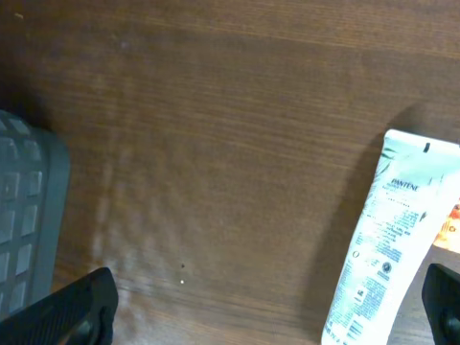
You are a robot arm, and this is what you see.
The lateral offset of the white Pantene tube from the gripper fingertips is 11.6 cm right.
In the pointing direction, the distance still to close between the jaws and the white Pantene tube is 13.8 cm.
